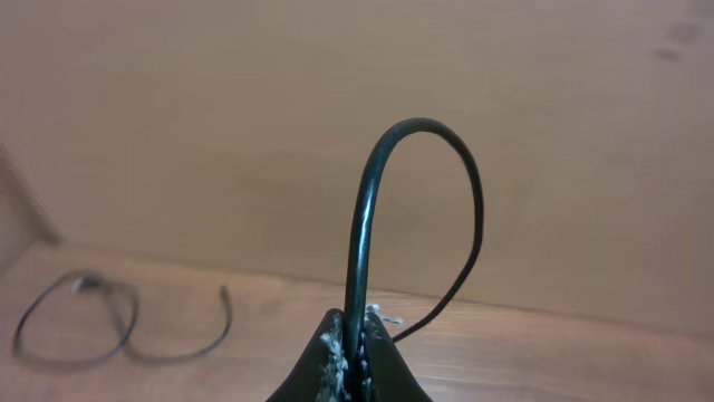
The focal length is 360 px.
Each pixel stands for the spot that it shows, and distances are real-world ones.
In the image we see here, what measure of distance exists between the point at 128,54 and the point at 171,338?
0.45 metres

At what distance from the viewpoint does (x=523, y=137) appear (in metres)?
0.48

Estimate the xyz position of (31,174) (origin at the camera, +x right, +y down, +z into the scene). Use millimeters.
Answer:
(-558, -46, 613)

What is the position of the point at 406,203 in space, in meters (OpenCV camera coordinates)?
(0.077, 0.003, 0.577)

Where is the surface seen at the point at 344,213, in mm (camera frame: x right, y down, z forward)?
(-24, 20, 603)

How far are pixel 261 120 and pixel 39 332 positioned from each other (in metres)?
0.52

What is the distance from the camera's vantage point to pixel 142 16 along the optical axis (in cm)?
42.4

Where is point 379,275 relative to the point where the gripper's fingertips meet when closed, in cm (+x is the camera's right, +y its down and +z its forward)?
(4.3, 10.9, 61.0)

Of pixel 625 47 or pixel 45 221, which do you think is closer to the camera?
pixel 625 47

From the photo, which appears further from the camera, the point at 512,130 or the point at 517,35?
the point at 512,130

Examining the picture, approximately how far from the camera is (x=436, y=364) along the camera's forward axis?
64.5 cm

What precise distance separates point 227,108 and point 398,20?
0.25 metres

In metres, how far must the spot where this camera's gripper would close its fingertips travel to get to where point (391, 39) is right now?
0.39

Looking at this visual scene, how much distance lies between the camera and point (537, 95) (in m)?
0.44

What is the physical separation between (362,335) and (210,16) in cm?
44.7

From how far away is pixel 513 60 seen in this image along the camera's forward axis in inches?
16.40

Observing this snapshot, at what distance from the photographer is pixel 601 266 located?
0.65m

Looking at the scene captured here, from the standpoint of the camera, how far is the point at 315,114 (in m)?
0.49

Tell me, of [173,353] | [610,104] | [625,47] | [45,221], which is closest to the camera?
[625,47]

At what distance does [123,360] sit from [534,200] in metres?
0.70

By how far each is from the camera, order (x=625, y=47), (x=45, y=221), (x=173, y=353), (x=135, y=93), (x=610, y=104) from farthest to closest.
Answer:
(x=45, y=221) → (x=173, y=353) → (x=135, y=93) → (x=610, y=104) → (x=625, y=47)

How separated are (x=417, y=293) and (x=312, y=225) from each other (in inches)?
10.64

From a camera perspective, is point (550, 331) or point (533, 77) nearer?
point (533, 77)

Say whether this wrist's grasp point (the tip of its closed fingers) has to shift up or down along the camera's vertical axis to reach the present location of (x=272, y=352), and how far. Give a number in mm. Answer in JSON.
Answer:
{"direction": "down", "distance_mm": 226}

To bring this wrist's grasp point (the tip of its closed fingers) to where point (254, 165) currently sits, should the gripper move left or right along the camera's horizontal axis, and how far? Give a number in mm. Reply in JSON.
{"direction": "left", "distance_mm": 157}

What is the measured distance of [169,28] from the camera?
42.9 centimetres

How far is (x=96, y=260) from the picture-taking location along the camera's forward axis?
2.298 feet
